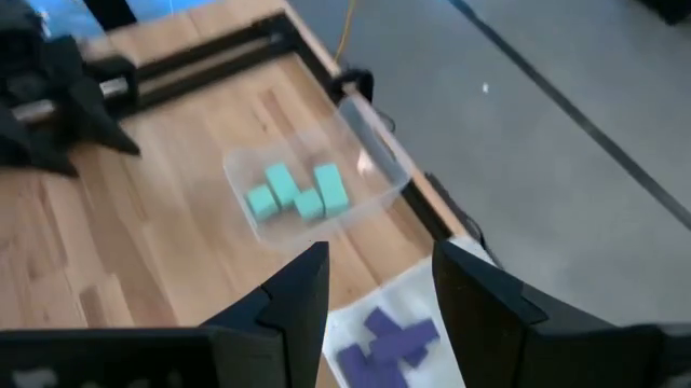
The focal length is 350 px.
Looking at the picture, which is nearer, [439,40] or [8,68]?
[8,68]

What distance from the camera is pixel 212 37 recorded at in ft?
1.879

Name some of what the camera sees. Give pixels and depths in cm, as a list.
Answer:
- teal blocks [310,205]: 43.4 cm
- purple blocks [384,338]: 38.5 cm

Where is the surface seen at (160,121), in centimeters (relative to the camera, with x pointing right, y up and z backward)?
(-28.3, 10.9, -51.3)

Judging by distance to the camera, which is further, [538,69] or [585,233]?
[538,69]

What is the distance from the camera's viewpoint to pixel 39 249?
0.426 m

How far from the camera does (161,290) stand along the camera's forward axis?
41.4 centimetres

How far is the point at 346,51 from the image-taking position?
174.9 centimetres

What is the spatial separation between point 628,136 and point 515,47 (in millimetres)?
698

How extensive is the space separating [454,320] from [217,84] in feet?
1.823

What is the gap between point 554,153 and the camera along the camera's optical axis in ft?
5.091

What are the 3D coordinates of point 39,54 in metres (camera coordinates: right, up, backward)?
(-0.266, 0.120, -0.294)

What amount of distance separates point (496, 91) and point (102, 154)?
1663 mm

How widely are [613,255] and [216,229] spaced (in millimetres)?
1530

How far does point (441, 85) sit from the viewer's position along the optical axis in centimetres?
168.3

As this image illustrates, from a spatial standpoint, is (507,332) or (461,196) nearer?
(507,332)

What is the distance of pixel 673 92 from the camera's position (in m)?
1.771

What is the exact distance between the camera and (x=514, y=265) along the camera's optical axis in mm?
1314
